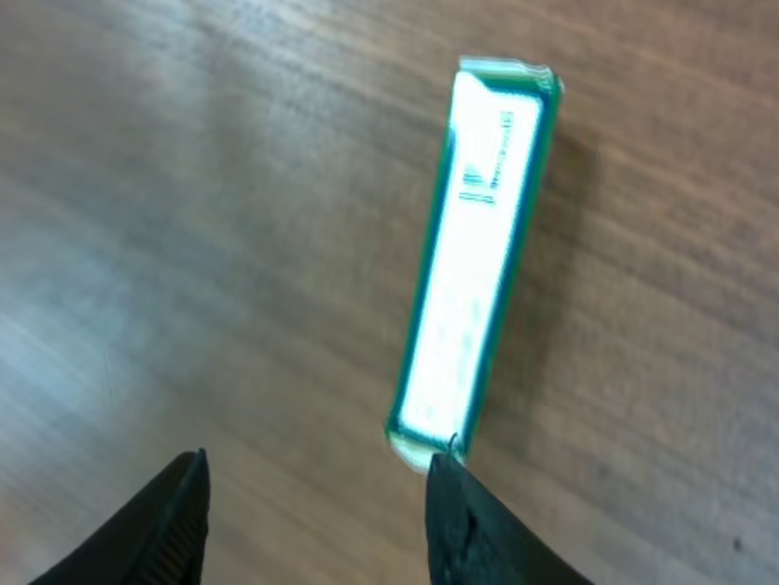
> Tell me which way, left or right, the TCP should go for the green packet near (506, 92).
right
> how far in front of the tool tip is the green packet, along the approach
about 6.2 cm
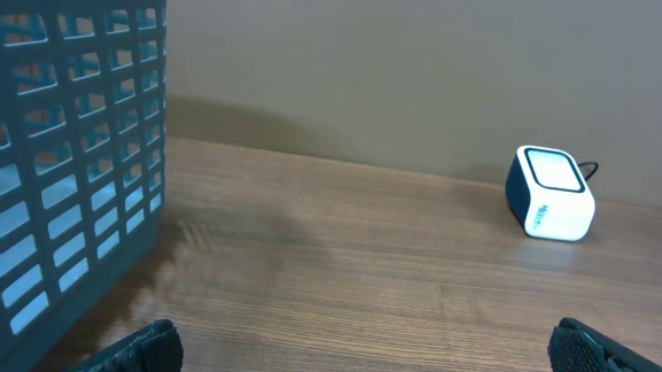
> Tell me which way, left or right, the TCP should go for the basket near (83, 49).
left
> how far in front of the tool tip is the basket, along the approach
about 16.6 cm
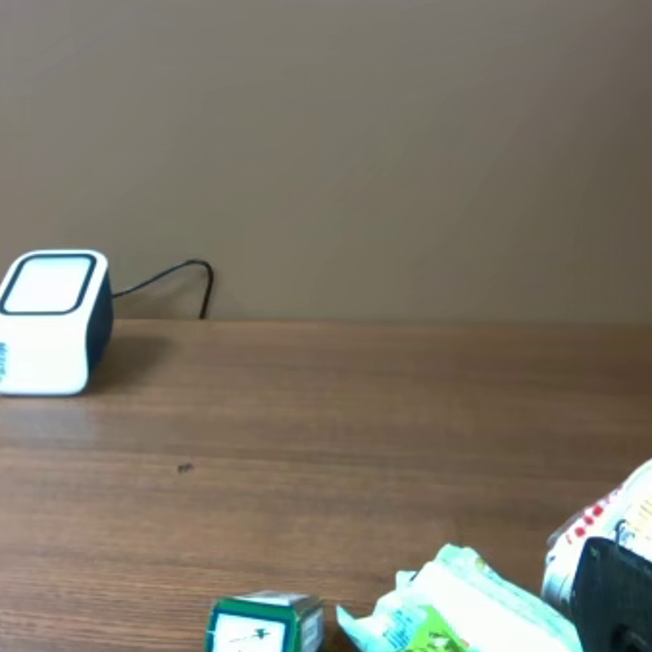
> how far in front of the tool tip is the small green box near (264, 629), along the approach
about 7.6 cm
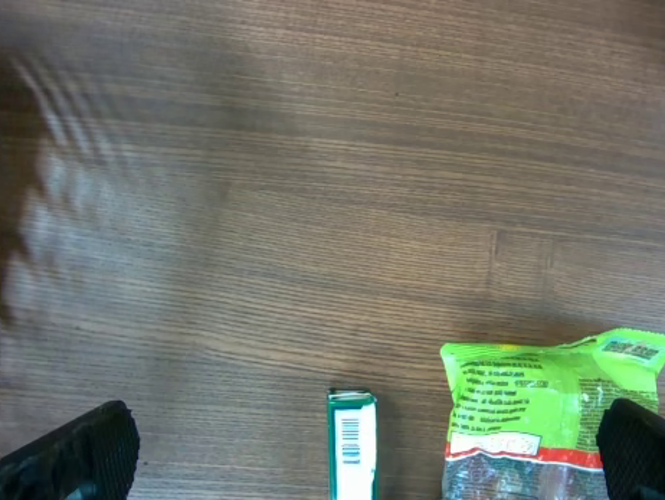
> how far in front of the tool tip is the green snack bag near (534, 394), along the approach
about 11.5 cm
